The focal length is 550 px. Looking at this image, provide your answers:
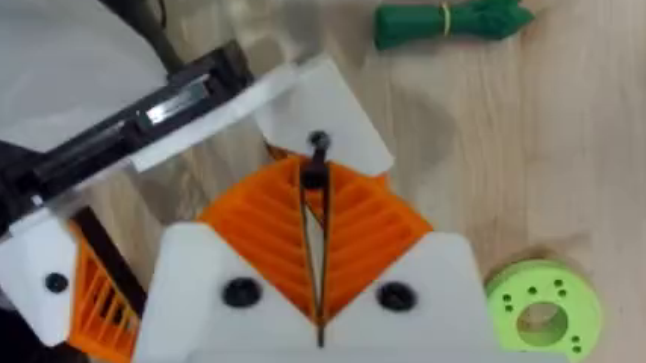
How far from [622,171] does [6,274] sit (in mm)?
395

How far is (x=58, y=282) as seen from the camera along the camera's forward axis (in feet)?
0.798

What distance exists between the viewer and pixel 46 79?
16.5cm

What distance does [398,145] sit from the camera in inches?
15.95

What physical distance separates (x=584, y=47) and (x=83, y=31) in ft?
1.119

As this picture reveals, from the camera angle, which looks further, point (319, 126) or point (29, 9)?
point (319, 126)

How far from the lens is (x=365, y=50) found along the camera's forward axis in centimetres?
38.6

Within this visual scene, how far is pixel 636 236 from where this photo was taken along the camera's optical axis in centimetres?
42.1

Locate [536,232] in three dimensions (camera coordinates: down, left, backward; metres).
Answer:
(0.037, -0.159, -0.422)

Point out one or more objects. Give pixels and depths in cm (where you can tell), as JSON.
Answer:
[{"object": "small black screw", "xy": [318, 145]}, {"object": "green vegetable", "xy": [451, 20], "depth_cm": 35.7}]

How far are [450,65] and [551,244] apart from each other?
157mm

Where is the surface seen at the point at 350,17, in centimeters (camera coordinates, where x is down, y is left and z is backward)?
(-11.4, -1.9, -37.9)

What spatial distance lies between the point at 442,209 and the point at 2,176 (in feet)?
0.978

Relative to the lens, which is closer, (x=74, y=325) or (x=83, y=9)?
(x=83, y=9)

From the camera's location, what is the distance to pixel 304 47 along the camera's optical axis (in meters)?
0.386

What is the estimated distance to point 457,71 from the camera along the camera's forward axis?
1.276ft

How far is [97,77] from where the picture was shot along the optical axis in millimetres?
178
